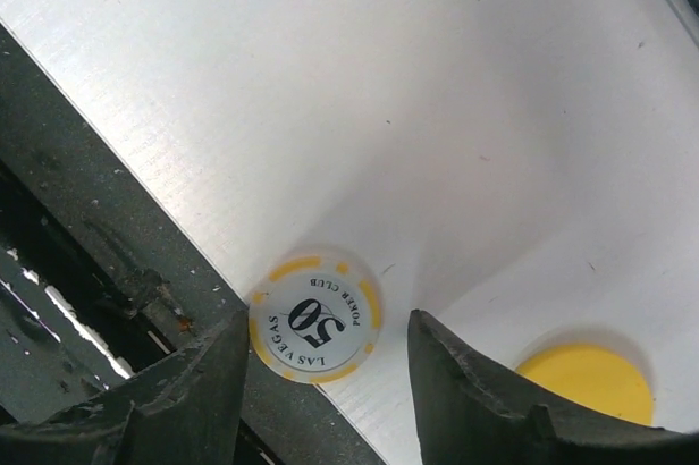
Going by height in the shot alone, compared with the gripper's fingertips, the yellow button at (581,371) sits lower.
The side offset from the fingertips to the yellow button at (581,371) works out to 8.0 cm right.
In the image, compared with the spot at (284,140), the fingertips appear lower.
